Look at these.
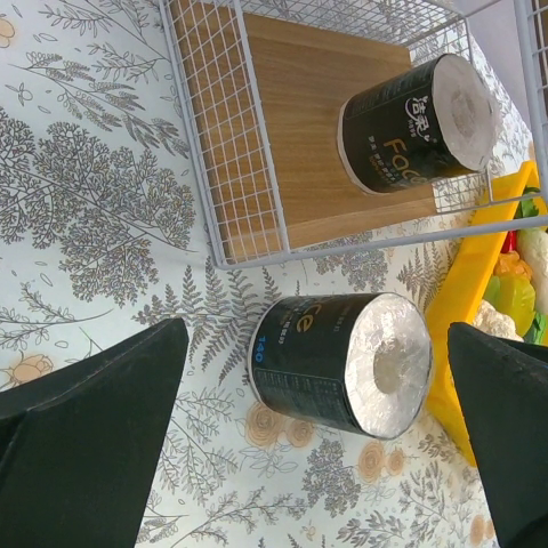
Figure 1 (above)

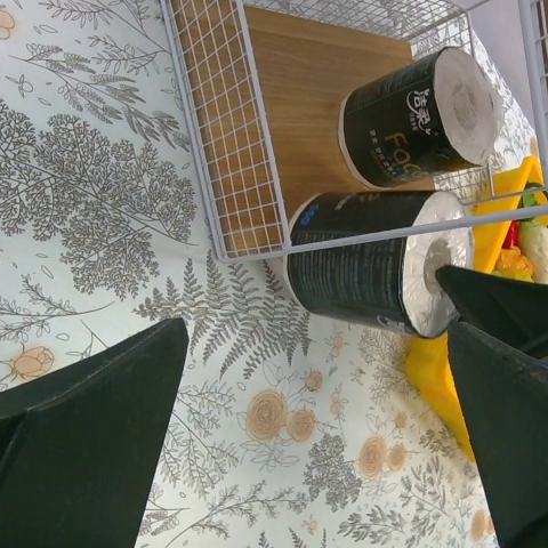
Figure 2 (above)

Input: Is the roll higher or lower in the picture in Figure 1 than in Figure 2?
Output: Lower.
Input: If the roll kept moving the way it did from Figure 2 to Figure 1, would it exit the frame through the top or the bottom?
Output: The bottom.
